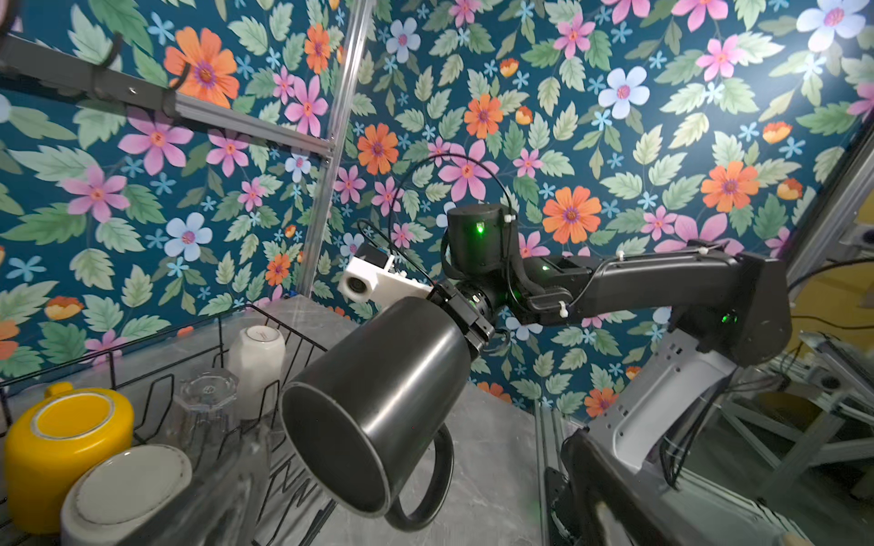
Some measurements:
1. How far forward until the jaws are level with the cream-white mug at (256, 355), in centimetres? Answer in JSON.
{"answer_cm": 27.8}
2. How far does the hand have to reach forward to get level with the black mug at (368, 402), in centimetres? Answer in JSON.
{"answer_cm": 4.7}
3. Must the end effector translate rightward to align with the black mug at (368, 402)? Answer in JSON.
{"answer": false}
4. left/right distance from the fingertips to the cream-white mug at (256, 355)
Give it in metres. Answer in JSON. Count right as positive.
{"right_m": -0.224}
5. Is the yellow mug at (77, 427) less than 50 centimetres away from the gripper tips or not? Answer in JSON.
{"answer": true}
